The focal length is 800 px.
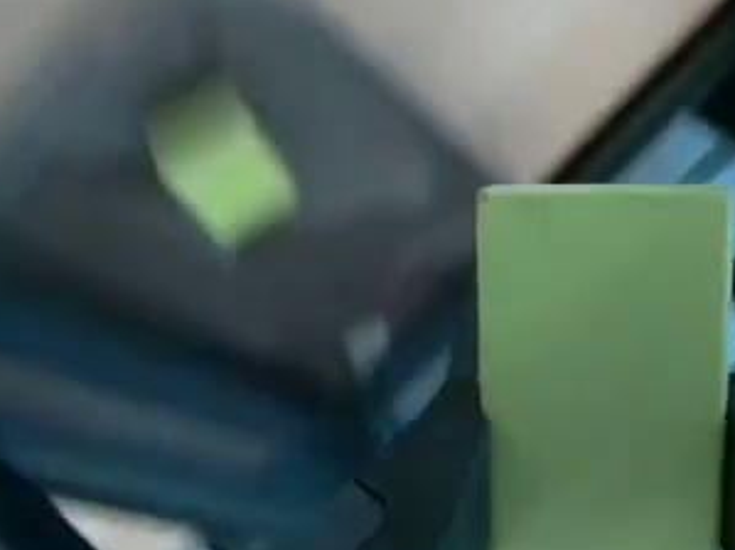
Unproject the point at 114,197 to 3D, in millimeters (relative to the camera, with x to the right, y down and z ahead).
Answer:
(-78, -24, 270)

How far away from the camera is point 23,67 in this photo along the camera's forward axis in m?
0.24

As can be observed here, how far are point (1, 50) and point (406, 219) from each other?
0.473ft

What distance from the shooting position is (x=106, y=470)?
27.0 cm

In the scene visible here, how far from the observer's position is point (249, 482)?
30.1 centimetres

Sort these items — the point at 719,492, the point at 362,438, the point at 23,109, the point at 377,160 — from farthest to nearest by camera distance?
the point at 362,438
the point at 377,160
the point at 23,109
the point at 719,492

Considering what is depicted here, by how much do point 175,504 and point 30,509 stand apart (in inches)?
3.50

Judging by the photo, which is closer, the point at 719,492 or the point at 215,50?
the point at 719,492

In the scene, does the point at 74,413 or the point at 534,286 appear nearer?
the point at 534,286

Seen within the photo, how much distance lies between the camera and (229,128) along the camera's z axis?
0.24 m

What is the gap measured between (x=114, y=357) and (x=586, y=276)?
0.22m

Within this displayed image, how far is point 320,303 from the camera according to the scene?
0.33 m

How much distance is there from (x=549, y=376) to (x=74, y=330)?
0.708 feet

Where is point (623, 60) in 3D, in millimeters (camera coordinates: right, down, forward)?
(102, -86, 306)

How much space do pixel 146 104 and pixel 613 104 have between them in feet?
0.59

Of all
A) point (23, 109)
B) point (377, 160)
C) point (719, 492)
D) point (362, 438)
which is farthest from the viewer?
point (362, 438)

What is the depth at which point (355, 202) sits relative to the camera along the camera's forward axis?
303 mm

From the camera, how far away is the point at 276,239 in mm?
301

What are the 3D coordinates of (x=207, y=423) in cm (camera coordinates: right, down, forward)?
(-5.5, 5.3, 29.9)

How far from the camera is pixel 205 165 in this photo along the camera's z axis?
236mm

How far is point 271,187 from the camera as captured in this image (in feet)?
0.81

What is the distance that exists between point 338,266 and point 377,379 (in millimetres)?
55

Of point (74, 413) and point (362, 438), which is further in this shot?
point (362, 438)
